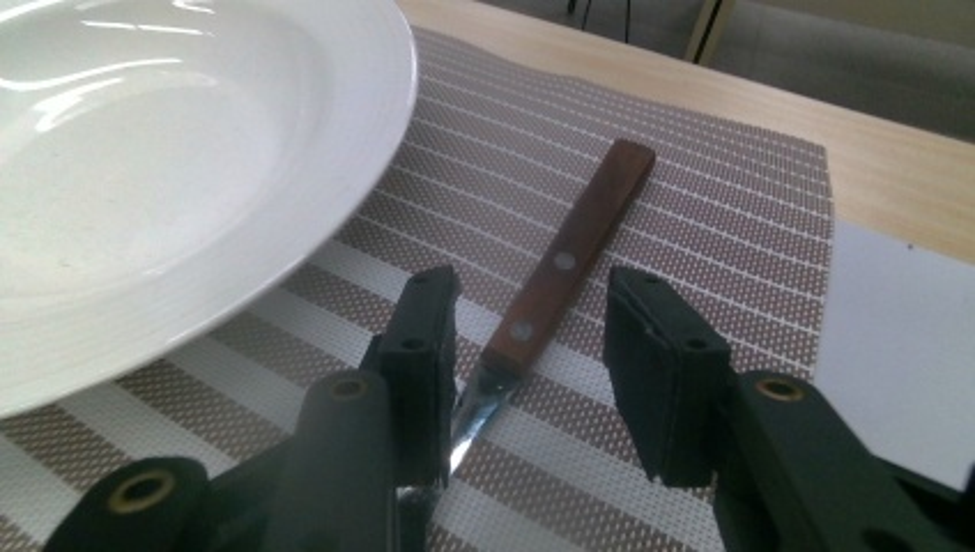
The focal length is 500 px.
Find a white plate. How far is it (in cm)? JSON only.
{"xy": [205, 118], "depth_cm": 18.6}
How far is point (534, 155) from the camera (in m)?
0.185
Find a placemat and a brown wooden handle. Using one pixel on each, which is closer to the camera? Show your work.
Placemat: at (516, 127), depth ≈ 19.5 cm
Brown wooden handle: at (546, 295), depth ≈ 14.0 cm
Compare the depths: 14.0 < 19.5
Closer: brown wooden handle
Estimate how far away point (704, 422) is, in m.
0.073
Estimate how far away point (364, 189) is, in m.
0.123
